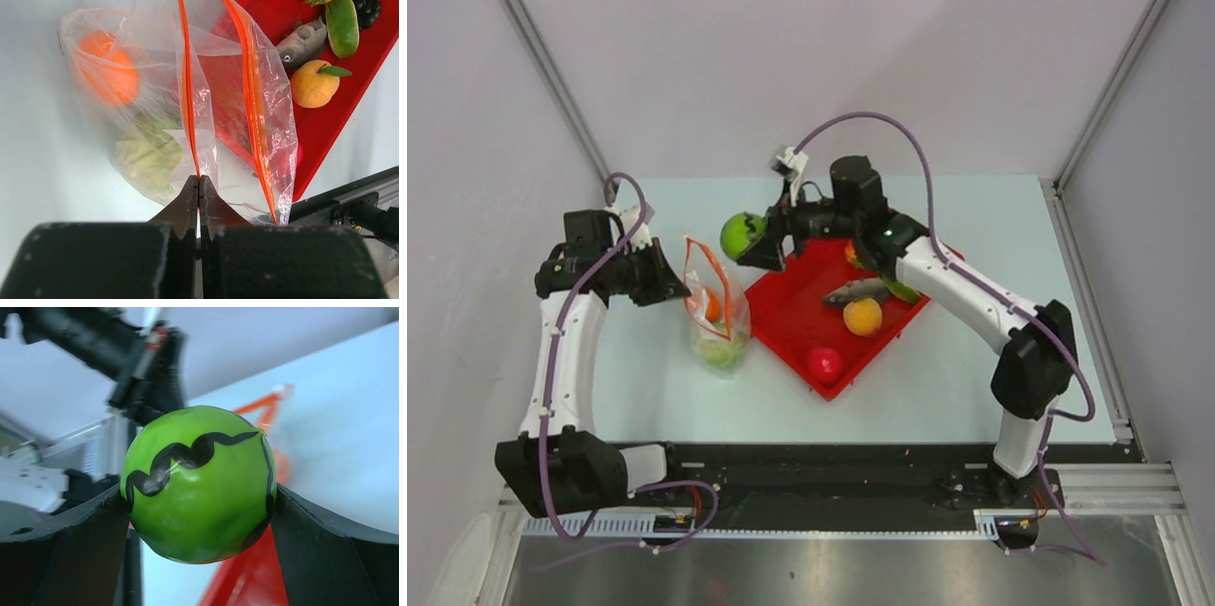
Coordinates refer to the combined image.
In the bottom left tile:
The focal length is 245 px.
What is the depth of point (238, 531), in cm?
10.8
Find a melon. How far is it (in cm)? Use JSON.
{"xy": [199, 476], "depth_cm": 10.0}
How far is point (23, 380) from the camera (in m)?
0.585
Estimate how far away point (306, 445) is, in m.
0.477
